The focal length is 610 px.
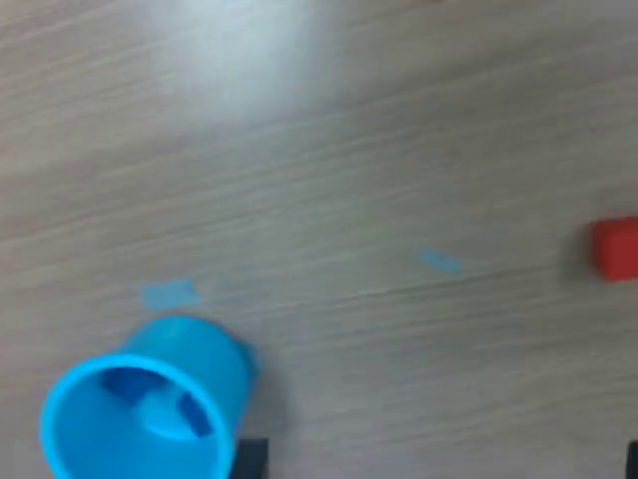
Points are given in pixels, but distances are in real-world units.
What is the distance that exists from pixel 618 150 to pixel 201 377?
23.6cm

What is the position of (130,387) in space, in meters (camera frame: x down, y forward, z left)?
(0.084, 0.351, 0.107)

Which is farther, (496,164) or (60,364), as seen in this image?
(60,364)

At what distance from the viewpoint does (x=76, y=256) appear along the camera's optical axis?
36.1 cm

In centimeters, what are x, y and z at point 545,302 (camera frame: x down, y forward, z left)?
(3.4, 33.7, -12.5)

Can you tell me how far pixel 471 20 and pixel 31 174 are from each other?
0.25 m

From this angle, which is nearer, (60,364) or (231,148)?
(231,148)

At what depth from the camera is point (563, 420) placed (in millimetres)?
356

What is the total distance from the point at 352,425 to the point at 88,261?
0.610 feet

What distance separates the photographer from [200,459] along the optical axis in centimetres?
35.6

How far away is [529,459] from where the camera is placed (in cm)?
36.6

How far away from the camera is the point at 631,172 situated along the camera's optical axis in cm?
31.2

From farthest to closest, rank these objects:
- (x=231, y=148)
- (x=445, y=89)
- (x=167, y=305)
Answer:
(x=167, y=305) → (x=231, y=148) → (x=445, y=89)

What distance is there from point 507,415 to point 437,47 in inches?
8.35

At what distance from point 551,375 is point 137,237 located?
0.820 feet

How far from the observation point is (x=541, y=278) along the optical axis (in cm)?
33.3

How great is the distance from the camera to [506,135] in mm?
313

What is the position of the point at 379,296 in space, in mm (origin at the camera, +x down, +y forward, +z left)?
(32, 347, -35)

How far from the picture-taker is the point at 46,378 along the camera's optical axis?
38.8 centimetres

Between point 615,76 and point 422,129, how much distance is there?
9.5cm

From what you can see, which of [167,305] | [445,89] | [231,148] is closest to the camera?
[445,89]

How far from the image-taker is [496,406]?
358 millimetres

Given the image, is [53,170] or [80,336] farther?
[80,336]
